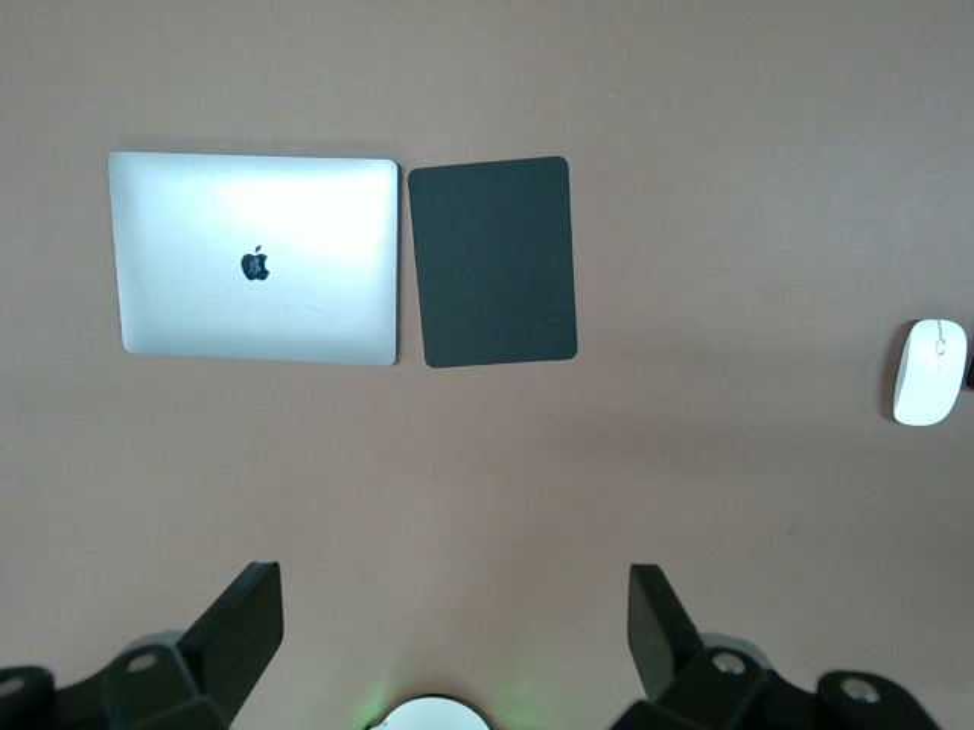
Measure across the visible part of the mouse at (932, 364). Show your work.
Physical span ≈ 11.0 cm
Endpoints: (919, 424), (942, 320)
Span in the image = √((942 - 919)² + (424 - 320)²) = 107 px
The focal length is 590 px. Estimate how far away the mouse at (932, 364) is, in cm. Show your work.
Depth = focal length · physical span / span in the image = 590 · 11.0 / 107 = 60.7 cm
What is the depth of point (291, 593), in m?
0.70
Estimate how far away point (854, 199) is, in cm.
59.0
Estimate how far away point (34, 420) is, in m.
0.67
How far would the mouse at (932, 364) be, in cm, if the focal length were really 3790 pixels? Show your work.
Depth = focal length · physical span / span in the image = 3790 · 11.0 / 107 = 389.6 cm
